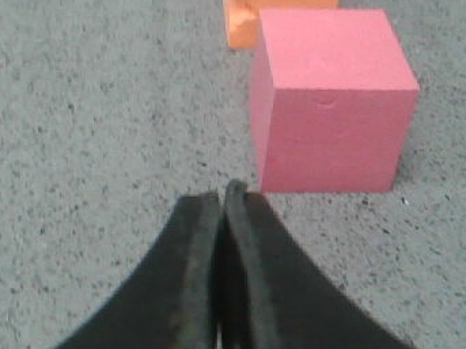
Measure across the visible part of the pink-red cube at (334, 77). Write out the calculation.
Physical size ≈ 8.1 cm
Edges: (334, 10), (334, 190)
Size in the image = 190 − 10 = 180 px
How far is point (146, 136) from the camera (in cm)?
32.1
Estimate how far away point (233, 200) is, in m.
0.113
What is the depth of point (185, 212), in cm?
11.0
